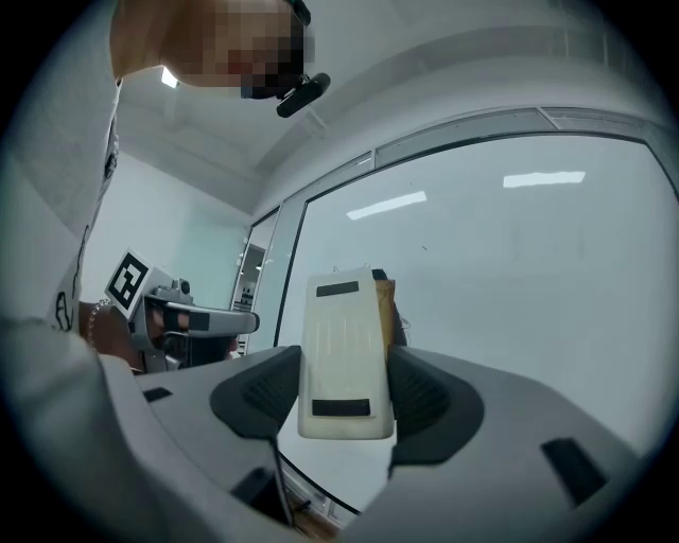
(1) Give the pixel coordinates of an eraser.
Solution: (342, 355)
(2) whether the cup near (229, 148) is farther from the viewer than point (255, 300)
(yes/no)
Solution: I can't find the cup in this picture.
(3) Say how far point (470, 343) is from point (239, 191). In feet, please. Answer in a sentence.
Solution: It's about 9.3 feet.
(4) How far are point (213, 249) and point (280, 266) from each other? In feet, please. Answer in a sentence.
Solution: It comes to 4.2 feet.
